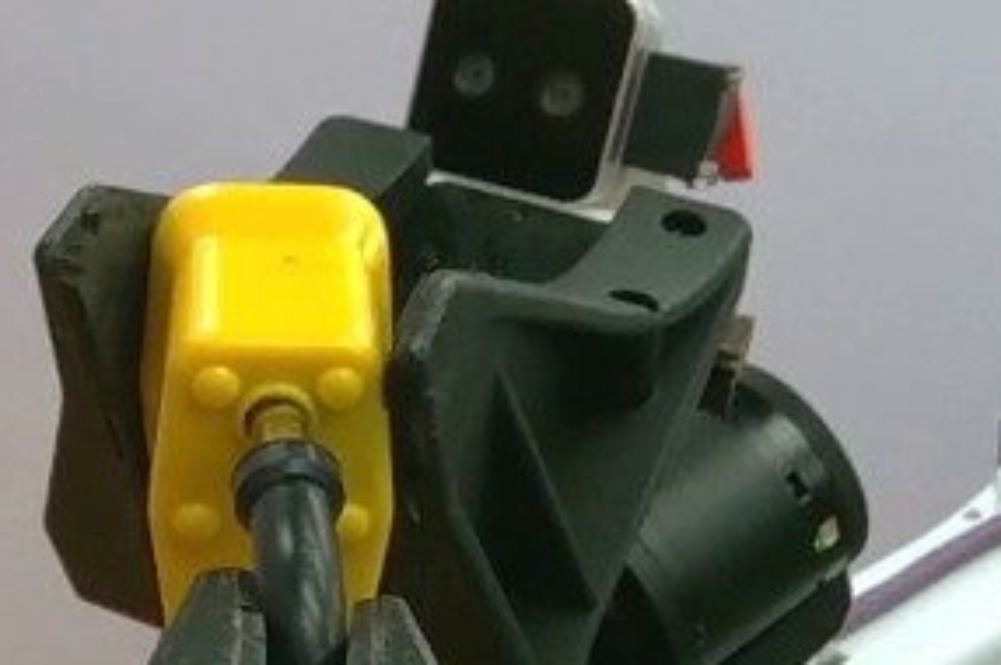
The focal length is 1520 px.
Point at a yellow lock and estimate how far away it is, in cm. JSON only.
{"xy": [267, 253], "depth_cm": 15.8}
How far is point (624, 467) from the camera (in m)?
0.23
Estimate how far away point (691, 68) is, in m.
0.29
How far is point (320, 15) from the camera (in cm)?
79.2
